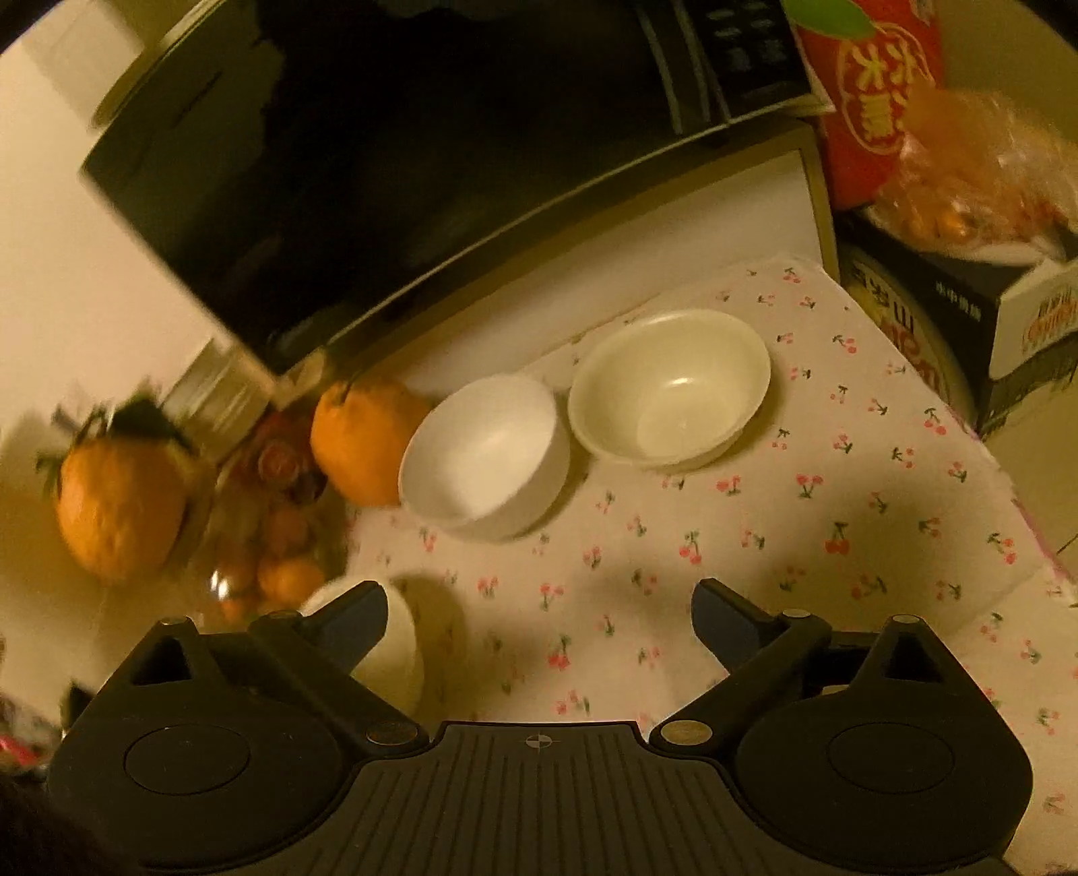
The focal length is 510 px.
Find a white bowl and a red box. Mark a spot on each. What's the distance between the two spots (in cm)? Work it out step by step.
White bowl: at (486, 455), depth: about 35.0 cm
Red box: at (870, 95), depth: about 33.5 cm
Gap across the image: about 54.5 cm
Depth gap = 35.0 - 33.5 = 1.5 cm
Distance = sqrt(gap across the image^2 + depth gap^2) = sqrt(54.5^2 + 1.5^2) = 54.5 cm
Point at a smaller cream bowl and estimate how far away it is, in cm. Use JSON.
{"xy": [671, 388], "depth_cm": 30.9}
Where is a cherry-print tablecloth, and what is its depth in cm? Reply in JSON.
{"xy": [742, 540], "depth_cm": 23.8}
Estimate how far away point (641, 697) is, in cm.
21.5
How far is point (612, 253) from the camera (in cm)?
36.2
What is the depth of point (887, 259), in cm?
43.8
